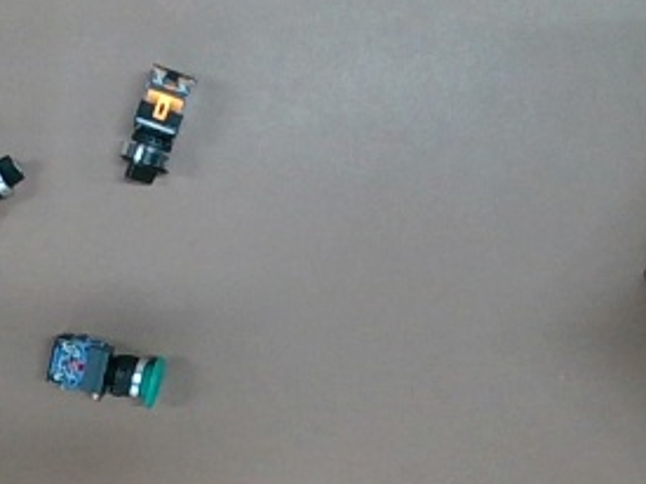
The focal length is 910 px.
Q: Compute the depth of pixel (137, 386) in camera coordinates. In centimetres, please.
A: approximately 61.8 cm
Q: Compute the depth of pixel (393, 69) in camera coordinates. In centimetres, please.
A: approximately 65.1 cm
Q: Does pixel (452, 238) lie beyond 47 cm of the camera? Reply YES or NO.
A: YES
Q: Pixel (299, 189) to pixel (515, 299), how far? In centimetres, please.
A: approximately 17.4 cm
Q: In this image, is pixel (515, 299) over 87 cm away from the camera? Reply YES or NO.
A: NO
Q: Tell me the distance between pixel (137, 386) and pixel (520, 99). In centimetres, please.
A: approximately 33.0 cm
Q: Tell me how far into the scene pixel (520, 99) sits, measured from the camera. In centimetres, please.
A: approximately 66.2 cm
